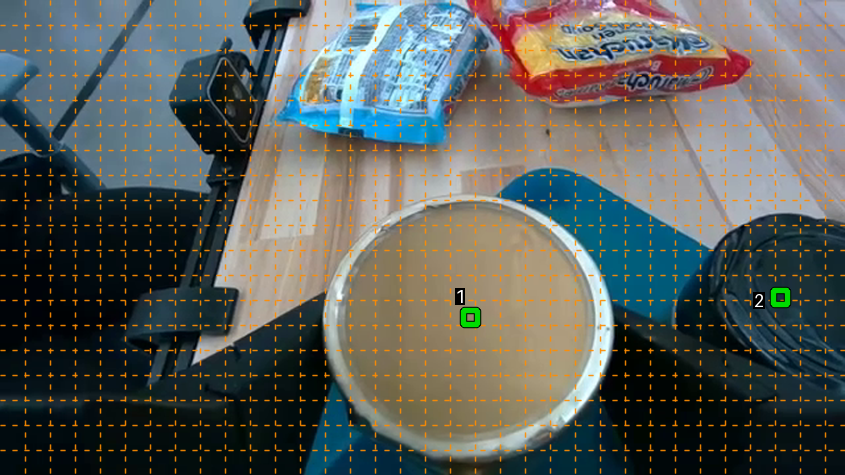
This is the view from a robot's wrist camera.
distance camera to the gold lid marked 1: 0.085 m
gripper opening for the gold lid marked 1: 0.056 m
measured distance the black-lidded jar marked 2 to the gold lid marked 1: 0.064 m
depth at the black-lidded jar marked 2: 0.087 m
